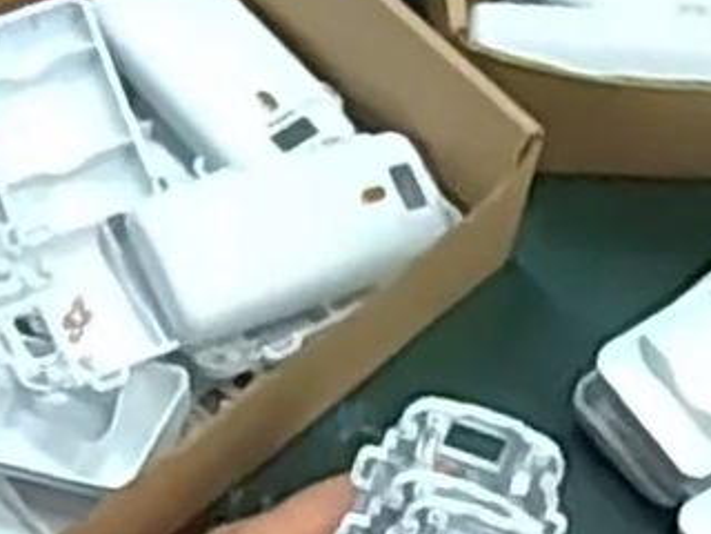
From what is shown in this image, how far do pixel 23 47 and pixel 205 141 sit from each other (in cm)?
6.4

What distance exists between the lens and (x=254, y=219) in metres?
0.51

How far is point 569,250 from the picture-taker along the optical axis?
1.747ft

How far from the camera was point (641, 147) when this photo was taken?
0.50 metres

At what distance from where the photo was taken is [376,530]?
411mm

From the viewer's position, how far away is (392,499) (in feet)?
1.36

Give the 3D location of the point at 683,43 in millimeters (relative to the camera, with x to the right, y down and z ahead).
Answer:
(97, -66, 525)

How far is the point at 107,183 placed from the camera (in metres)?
0.52

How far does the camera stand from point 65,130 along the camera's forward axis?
0.52m

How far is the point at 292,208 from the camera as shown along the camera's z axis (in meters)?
0.51

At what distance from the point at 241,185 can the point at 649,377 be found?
132mm

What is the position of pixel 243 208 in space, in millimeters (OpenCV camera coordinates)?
(-33, -17, 509)

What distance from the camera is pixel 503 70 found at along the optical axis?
49.0cm

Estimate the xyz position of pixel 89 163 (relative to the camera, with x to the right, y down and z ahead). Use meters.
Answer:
(-0.081, -0.031, 0.522)
